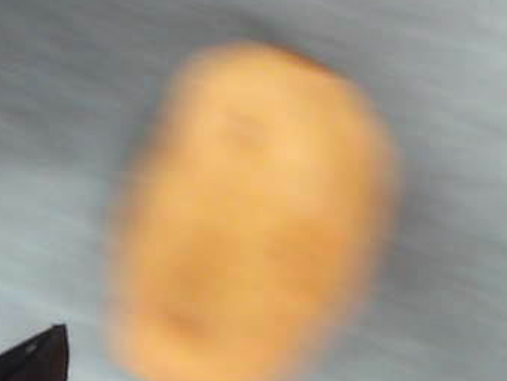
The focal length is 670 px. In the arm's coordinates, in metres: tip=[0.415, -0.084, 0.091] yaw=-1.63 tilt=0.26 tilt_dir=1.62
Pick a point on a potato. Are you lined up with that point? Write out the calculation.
Potato: at (252, 215)
Spot straight below the gripper: (336, 260)
Gap right in the picture ≈ -0.020 m
Gap up in the picture ≈ 0.012 m
Picture right, in the arm's axes = (cos(yaw), sin(yaw)) = (cos(-1.63), sin(-1.63)) = (-0.059, -0.998)
Picture up, in the arm's axes = (-sin(yaw), cos(yaw)) = (0.998, -0.059)
Move = gap right · picture right + gap up · picture up = -0.020 · (-0.059, -0.998) + 0.012 · (0.998, -0.059) = (0.013, 0.019) m
New position = tip + move = (0.415, -0.084) + (0.013, 0.019) = (0.428, -0.065) m
Length of the move = √(0.013² + 0.019²) = 0.023 m
Lined up (within 0.02 m)? 0.023 ≥ 0.02, so no
